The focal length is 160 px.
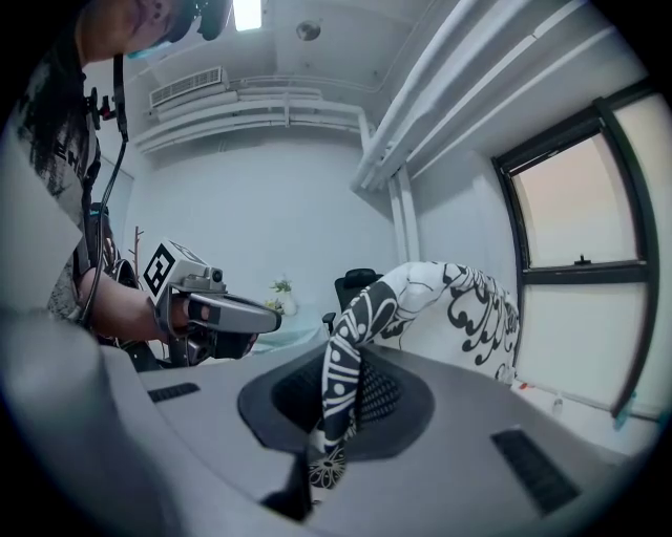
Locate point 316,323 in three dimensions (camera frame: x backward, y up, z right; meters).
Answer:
(-1.036, -0.406, -0.157)

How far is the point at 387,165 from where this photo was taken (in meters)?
1.30

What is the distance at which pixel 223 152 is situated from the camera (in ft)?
4.75

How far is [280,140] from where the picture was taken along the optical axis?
162.0cm

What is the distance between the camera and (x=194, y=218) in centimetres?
135.5

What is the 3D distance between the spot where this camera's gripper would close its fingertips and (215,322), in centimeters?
13.8

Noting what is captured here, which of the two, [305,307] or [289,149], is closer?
[305,307]

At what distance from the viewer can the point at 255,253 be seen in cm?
150.4

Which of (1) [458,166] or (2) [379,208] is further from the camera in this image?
(2) [379,208]

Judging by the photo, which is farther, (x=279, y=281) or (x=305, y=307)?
(x=305, y=307)

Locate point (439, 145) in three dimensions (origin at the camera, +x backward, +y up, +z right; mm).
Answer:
(-1032, 1019, 852)

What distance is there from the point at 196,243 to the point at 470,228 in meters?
2.50

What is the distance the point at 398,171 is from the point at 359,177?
409 mm

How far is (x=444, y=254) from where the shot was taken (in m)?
1.20

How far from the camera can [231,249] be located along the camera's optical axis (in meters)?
1.45

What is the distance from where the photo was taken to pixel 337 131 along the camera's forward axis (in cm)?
180.7

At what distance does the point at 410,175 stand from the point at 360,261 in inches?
42.96

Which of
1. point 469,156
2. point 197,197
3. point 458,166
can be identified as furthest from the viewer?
point 197,197

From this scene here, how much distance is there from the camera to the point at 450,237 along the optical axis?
1116mm

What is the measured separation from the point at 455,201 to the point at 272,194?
5.714 ft

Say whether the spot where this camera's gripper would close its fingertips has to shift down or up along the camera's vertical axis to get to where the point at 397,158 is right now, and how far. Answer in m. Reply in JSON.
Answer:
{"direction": "up", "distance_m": 0.969}

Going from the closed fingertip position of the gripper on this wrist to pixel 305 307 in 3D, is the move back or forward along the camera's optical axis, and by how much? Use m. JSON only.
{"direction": "forward", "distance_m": 1.340}

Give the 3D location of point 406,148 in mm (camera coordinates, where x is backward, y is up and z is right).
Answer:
(-1043, 924, 535)

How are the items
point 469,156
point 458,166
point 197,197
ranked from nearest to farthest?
point 469,156
point 458,166
point 197,197

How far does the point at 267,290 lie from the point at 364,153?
1603mm

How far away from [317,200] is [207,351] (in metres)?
1.74

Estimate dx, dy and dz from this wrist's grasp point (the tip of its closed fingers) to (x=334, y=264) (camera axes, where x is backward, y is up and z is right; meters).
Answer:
(-1.577, 0.046, -0.049)
